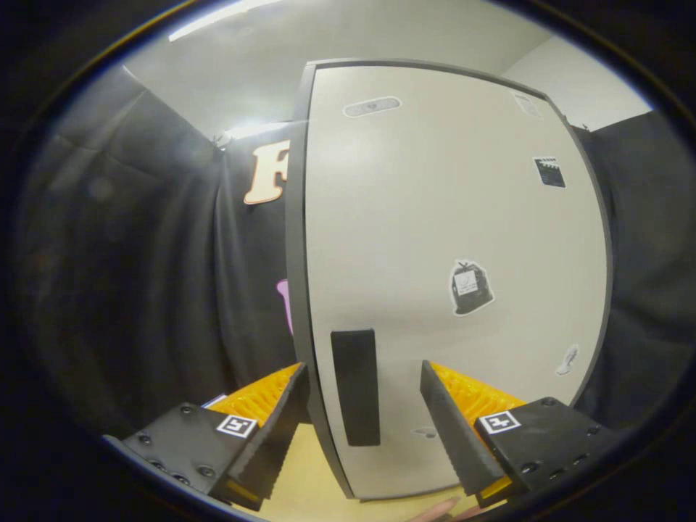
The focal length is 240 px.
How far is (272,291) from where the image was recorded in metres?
0.72

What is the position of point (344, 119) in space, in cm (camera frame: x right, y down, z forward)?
(-0.7, -15.0, 18.2)

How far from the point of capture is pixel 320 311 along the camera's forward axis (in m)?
0.18

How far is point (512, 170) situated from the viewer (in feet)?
0.54

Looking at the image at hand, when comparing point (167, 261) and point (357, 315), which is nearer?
point (357, 315)

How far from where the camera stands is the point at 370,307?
174 millimetres

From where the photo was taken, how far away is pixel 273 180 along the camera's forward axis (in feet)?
2.58

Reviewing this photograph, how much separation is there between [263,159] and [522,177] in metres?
0.89

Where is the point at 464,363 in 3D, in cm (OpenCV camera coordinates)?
(9.5, 9.8, 16.3)

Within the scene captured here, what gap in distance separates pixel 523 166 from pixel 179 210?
0.85 metres

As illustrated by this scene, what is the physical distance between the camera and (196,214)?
0.69 metres

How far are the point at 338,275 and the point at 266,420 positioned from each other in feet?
0.41

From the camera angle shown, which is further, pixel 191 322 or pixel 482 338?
pixel 191 322

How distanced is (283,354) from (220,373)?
0.27 m

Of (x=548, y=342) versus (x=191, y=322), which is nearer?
(x=548, y=342)

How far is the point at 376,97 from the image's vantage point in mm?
181

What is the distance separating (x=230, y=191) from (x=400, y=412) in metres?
0.92

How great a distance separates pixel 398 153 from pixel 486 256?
0.12 meters

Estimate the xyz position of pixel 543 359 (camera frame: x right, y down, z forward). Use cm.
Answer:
(18.8, 11.0, 15.3)

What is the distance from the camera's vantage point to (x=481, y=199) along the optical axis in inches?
6.58

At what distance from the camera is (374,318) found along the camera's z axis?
174 millimetres
